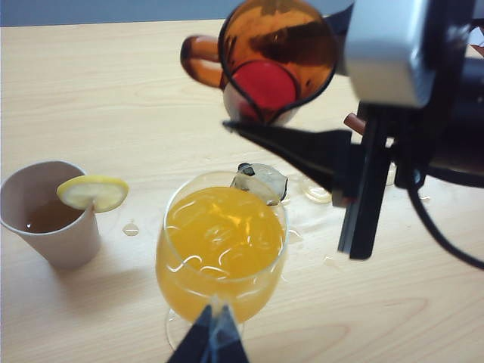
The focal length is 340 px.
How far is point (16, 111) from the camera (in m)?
0.456
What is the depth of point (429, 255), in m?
0.420
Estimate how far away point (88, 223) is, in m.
0.298
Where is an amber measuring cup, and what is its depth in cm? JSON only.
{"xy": [276, 61], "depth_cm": 19.7}
